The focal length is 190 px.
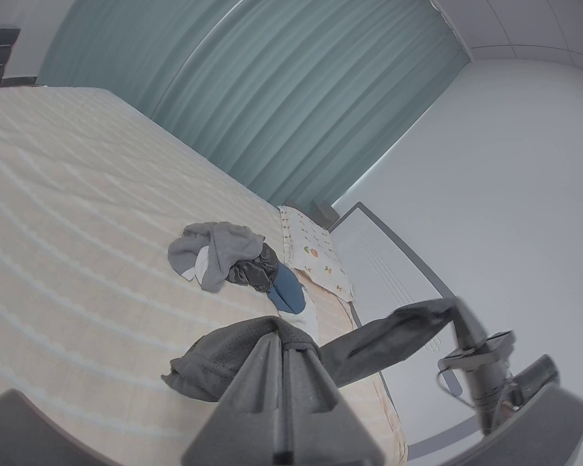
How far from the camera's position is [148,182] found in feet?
1.81

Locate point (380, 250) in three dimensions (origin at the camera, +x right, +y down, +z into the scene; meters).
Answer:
(0.512, 0.096, 1.058)

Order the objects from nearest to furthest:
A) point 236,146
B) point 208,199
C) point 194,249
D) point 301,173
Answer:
point 194,249
point 208,199
point 236,146
point 301,173

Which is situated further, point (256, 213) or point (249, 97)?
point (249, 97)

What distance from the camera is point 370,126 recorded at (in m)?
1.47

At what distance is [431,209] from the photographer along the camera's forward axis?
95.1 cm

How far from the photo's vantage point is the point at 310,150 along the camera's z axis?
1518mm

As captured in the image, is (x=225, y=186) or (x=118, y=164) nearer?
(x=118, y=164)

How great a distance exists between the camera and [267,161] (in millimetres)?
1515

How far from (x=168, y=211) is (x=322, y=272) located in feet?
2.29

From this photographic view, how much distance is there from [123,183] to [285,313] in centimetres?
63.7

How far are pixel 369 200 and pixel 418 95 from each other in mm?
1117

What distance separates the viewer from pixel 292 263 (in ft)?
2.76

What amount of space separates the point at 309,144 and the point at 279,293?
4.221ft

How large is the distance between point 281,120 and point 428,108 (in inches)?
53.78

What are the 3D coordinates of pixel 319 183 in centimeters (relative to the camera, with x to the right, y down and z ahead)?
(24.7, -44.1, 168.8)

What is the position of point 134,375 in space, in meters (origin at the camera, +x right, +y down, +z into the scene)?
(-0.241, 0.222, 0.200)

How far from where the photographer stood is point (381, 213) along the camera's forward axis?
1250mm

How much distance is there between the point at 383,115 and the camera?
4.669 ft

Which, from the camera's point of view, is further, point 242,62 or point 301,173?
point 301,173

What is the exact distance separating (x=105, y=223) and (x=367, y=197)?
1544mm

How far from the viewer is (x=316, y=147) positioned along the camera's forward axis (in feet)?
5.00

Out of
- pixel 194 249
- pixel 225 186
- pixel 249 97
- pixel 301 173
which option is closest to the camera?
pixel 194 249
